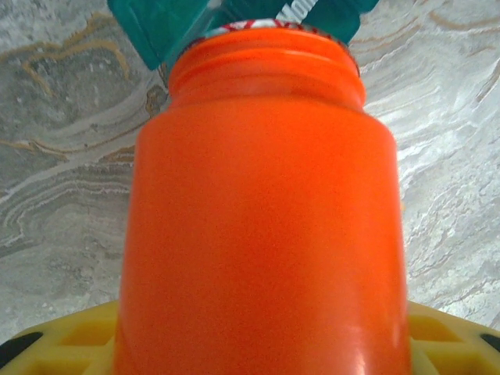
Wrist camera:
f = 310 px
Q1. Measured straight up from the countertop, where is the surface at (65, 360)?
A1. approx. 0.060m

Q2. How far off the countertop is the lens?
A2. approx. 0.116m

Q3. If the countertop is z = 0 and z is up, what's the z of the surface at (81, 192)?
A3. approx. 0.000m

